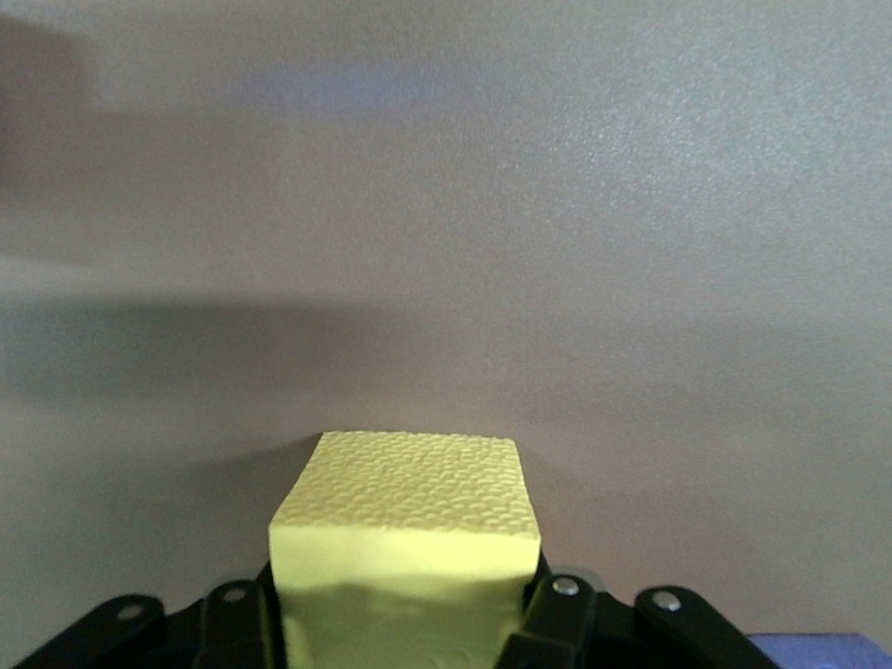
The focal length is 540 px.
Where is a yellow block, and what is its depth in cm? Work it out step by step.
Position in the image: (404, 535)
Opposite edges: (271, 550), (538, 550)
Span in the image = 538 - 271 = 267 px
Physical span ≈ 5.6 cm
Depth = focal length * physical span / span in the image = 540 * 5.6 / 267 = 11.3 cm
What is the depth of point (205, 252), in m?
0.16
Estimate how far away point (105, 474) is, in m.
0.17
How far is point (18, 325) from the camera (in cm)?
16.5
